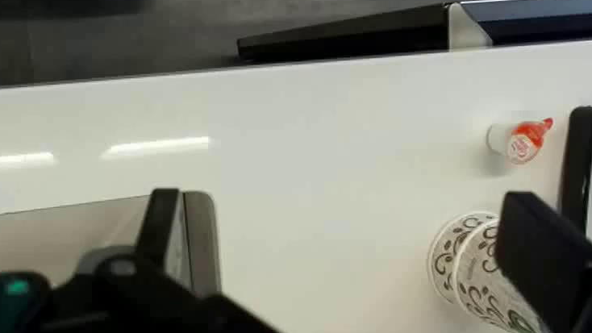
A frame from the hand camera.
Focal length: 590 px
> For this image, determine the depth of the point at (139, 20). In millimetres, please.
1211 millimetres
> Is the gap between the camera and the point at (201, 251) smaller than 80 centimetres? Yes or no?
yes
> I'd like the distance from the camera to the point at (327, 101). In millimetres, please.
460 millimetres
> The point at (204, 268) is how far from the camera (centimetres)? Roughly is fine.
45 centimetres
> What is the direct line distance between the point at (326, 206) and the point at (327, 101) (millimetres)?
83 millimetres
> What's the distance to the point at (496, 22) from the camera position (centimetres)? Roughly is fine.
55 centimetres
